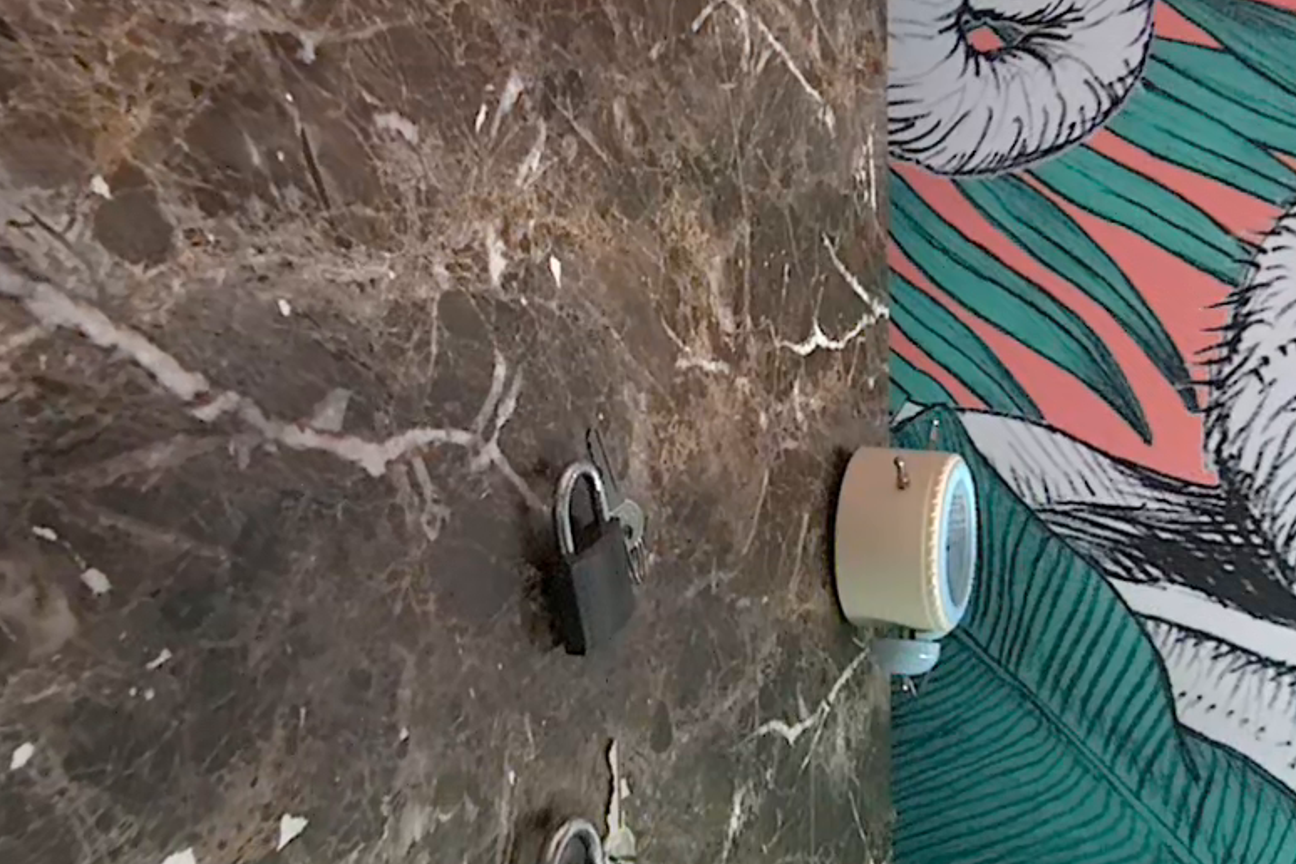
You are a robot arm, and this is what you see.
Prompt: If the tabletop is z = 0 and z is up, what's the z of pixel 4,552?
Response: About 0 mm.

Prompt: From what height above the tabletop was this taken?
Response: About 176 mm.

